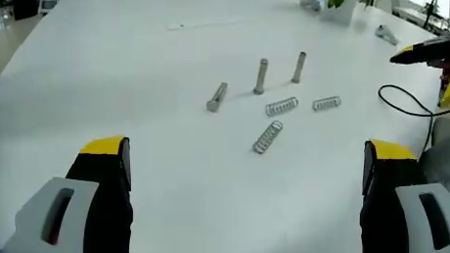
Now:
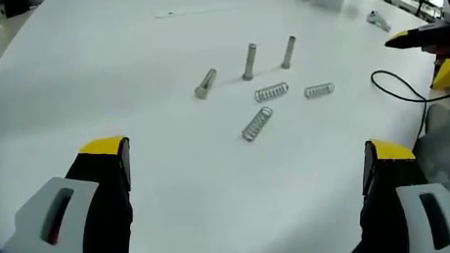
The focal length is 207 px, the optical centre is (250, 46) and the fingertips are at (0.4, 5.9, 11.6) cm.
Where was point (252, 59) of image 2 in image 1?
[264, 74]
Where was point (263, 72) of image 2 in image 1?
[274, 86]
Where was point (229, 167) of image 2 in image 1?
[239, 179]
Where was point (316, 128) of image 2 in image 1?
[324, 142]
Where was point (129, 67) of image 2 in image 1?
[140, 77]
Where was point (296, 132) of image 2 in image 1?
[305, 146]
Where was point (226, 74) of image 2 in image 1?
[237, 88]
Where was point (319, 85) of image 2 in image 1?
[326, 98]
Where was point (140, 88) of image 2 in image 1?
[150, 99]
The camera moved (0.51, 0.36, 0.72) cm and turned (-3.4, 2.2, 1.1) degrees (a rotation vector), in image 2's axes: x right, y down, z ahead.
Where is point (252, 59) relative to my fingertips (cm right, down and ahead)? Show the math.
In image 1: (264, 74)
Lens distortion: small
With the camera's turn undone = (264, 74) rotated by (3.4, -2.2, -1.1) degrees = (256, 61)
Disparity in x = 256 - 252 = 4 px, too small to triangulate
Depth by eye ≈ 30.3 cm
Right of the camera = (x - centre x) * depth / focal length = (252 - 250) * 30.3 / 207 = 0.3 cm
Down from the camera = (y - centre y) * depth / focal length = (59 - 46) * 30.3 / 207 = 1.9 cm
From the fingertips = (right, down, depth) - fingertips = (0.3, 1.9, 30.3) - (0.4, 5.9, 11.6) = (-0.1, -4.0, 18.7) cm
If I closed now, would that point be between the fingertips? no
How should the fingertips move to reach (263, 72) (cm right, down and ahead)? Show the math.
In image 1: (274, 86)
Lens distortion: small
With the camera's turn undone = (274, 86) rotated by (3.4, -2.2, -1.1) degrees = (266, 73)
Disparity in x = 266 - 263 = 3 px, too small to triangulate
Depth by eye ≈ 34.6 cm
Right of the camera = (x - centre x) * depth / focal length = (263 - 250) * 34.6 / 207 = 2.2 cm
Down from the camera = (y - centre y) * depth / focal length = (72 - 46) * 34.6 / 207 = 4.3 cm
From the fingertips = (right, down, depth) - fingertips = (2.2, 4.3, 34.6) - (0.4, 5.9, 11.6) = (1.8, -1.6, 23.0) cm
If I closed now, would that point be between the fingertips? no
